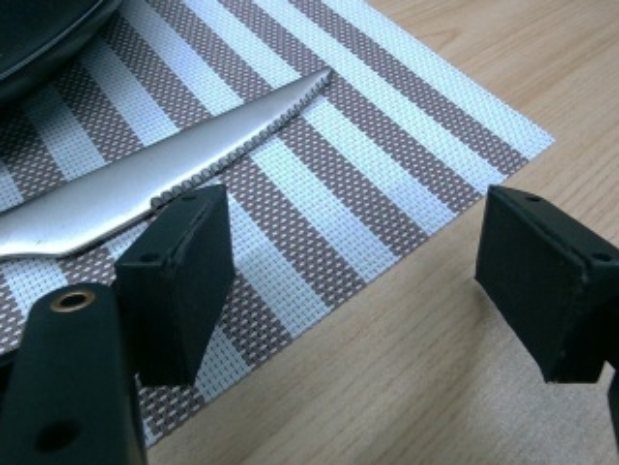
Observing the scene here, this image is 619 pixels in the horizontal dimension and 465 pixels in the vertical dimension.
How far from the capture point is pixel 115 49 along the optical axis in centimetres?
15.0

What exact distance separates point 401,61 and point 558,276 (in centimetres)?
10.7

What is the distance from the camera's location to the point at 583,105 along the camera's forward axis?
0.464 ft

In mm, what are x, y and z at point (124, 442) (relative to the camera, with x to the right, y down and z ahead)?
(-19, 22, 44)

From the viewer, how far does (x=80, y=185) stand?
0.371ft

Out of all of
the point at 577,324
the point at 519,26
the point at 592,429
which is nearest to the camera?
the point at 577,324

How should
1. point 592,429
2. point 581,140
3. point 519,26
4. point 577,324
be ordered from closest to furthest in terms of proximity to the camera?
point 577,324, point 592,429, point 581,140, point 519,26

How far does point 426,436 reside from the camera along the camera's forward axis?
3.49 inches

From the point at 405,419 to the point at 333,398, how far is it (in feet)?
0.053

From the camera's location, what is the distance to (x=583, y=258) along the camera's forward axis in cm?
6.5

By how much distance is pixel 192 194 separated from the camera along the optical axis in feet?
0.303

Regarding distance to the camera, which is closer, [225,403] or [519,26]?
[225,403]

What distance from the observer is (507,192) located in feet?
0.293

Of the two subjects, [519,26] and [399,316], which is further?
[519,26]

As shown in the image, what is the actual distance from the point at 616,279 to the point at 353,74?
109 mm

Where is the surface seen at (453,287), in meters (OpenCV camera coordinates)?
(0.037, 0.014, 0.106)

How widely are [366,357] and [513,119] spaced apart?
9.5cm

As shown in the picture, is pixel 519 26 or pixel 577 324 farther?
pixel 519 26

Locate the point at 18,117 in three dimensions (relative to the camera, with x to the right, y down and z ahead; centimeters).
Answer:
(-9.0, -3.6, 13.3)

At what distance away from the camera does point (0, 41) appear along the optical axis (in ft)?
0.455

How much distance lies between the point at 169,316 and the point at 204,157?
0.202 feet

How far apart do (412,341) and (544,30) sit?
0.145 meters

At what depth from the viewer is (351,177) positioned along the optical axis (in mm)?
122
